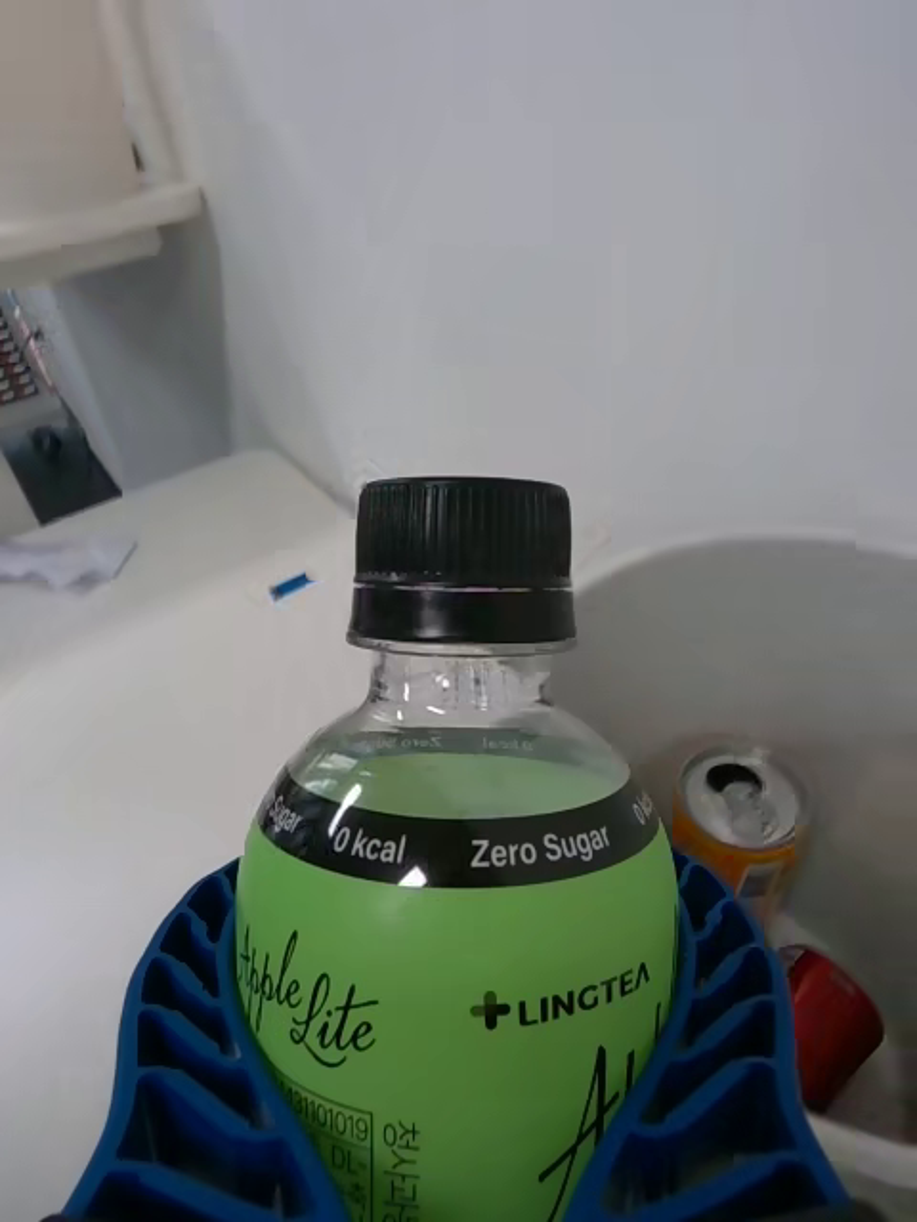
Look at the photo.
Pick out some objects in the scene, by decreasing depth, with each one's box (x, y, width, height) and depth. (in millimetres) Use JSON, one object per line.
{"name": "crumpled white paper", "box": [0, 538, 138, 52], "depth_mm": 722}
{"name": "small blue plastic piece", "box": [269, 573, 44, 28], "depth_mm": 667}
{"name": "white bin", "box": [558, 538, 359, 684], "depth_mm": 306}
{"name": "orange soda can", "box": [672, 745, 136, 183], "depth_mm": 303}

